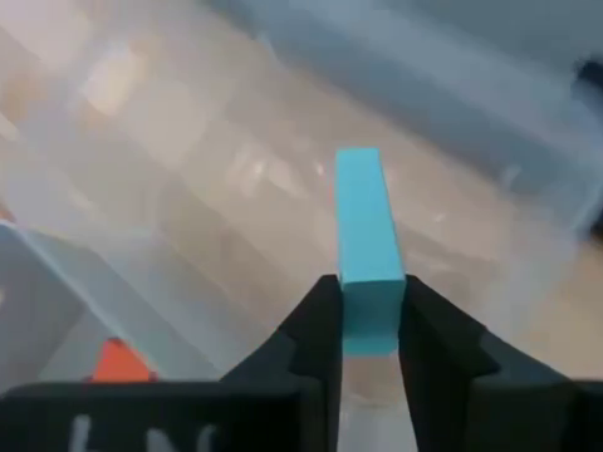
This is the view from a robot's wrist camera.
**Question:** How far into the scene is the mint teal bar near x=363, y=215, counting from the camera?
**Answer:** About 112 mm.

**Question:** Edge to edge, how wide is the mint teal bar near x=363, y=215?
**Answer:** I'd put it at 15 mm.

